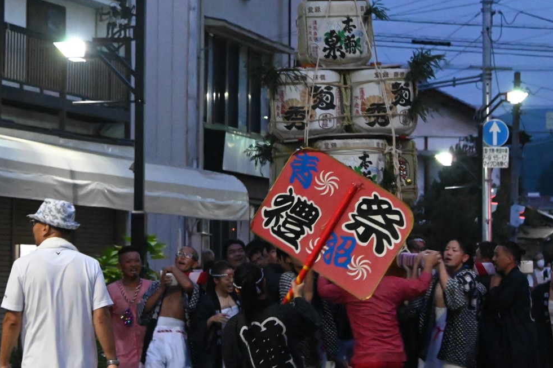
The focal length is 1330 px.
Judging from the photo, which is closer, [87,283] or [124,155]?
[87,283]

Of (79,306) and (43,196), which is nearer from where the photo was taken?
(79,306)

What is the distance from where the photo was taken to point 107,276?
1759 centimetres

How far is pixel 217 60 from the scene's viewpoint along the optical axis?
3135 centimetres

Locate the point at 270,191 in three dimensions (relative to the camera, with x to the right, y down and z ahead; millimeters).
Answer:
(-42, 60, 10286)

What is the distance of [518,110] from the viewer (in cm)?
3599

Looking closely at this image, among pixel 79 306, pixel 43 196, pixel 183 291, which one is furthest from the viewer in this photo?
pixel 43 196

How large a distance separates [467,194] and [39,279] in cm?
3284

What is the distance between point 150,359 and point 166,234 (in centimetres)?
1800

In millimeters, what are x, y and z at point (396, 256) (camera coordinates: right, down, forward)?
(964, 585, 10689)

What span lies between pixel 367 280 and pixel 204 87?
807 inches

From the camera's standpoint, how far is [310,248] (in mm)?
9810

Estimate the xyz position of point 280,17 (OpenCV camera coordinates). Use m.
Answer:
(0.10, -4.34, 34.73)

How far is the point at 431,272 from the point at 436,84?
33.9 ft

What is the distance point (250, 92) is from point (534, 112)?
1901 centimetres

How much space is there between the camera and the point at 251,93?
33346 millimetres

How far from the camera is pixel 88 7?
25.2 meters

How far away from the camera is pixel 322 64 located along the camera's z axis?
15617 millimetres

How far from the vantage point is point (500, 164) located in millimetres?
25809

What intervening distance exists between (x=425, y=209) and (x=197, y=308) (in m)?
27.3

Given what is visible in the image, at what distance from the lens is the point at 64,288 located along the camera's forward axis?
26.4 ft

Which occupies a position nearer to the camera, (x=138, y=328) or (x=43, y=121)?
(x=138, y=328)

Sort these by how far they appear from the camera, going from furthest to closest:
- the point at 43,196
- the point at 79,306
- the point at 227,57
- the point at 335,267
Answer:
the point at 227,57 > the point at 43,196 > the point at 335,267 > the point at 79,306
